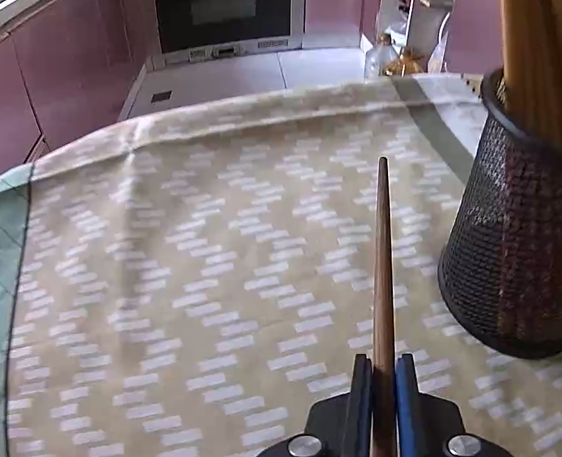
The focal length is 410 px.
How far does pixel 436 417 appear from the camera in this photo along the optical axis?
8.3cm

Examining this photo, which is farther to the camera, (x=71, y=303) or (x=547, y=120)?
(x=71, y=303)

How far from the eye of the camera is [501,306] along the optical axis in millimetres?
139

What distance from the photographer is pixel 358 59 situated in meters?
2.115

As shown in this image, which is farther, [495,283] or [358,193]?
[358,193]

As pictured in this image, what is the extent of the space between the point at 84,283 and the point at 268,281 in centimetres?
9.8

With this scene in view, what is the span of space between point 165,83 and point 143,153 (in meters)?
2.017

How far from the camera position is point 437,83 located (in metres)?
0.295

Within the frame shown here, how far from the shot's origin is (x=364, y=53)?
217.2 cm

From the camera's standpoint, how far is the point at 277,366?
0.515 ft

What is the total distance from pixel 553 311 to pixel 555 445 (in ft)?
0.183

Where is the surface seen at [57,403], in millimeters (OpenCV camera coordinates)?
(-104, 71, 149)

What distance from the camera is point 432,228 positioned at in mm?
203

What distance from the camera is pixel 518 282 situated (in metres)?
0.128

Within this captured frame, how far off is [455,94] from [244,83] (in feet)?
5.905

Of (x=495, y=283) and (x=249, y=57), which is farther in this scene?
(x=249, y=57)

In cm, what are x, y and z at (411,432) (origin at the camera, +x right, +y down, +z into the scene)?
(2.7, 4.4, 7.7)
